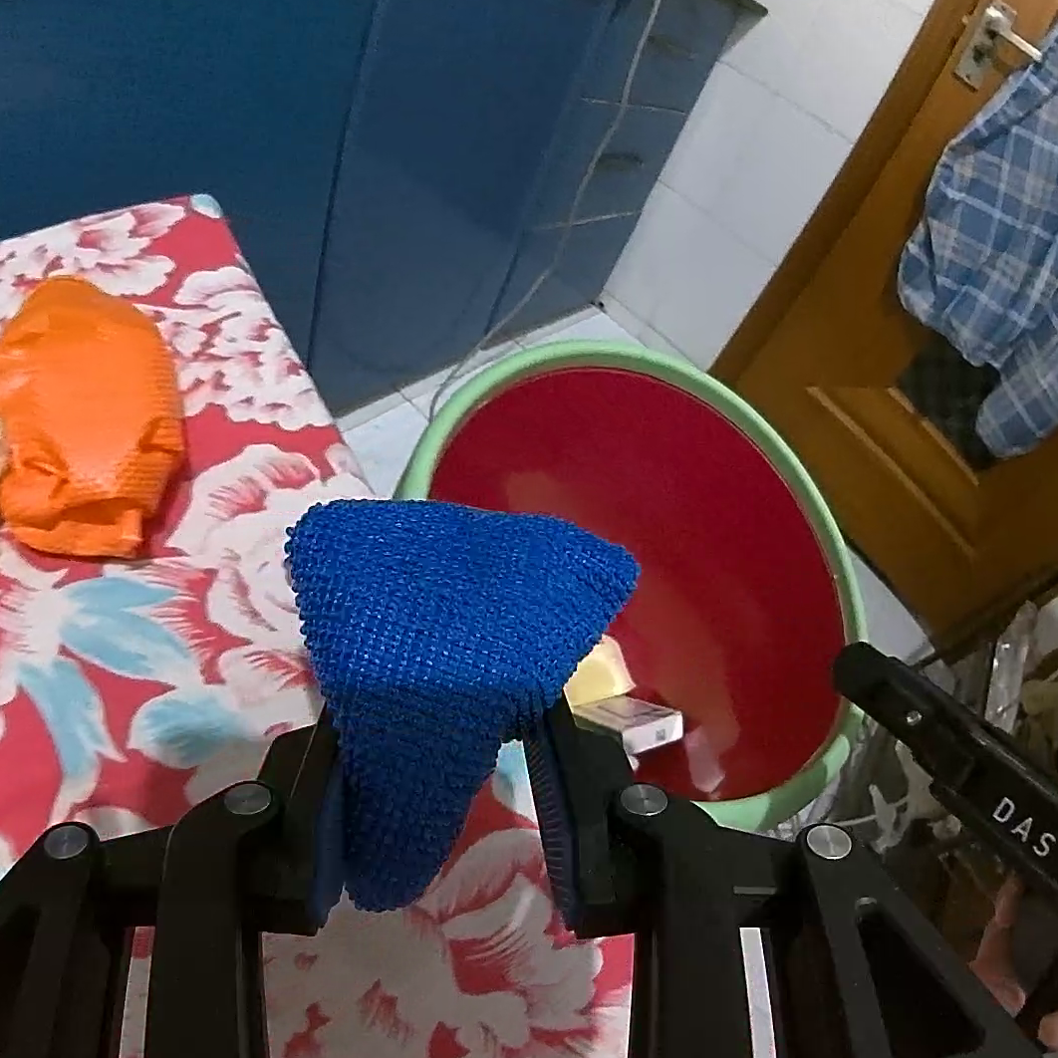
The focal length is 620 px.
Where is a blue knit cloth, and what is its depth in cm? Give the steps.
Position in the image: (446, 622)
Edge pixels: (295, 592), (507, 740)
Span in the image = √((507 − 295)² + (740 − 592)²) = 259 px
Physical span ≈ 4.4 cm
Depth = focal length × physical span ÷ span in the image = 620 × 4.4 ÷ 259 = 10.5 cm
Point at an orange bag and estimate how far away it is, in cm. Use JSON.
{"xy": [81, 388], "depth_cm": 16.6}
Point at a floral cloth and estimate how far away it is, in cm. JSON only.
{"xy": [65, 702], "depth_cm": 14.6}
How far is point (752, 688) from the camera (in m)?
0.335
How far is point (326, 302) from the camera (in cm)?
69.9
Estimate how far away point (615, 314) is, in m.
1.290
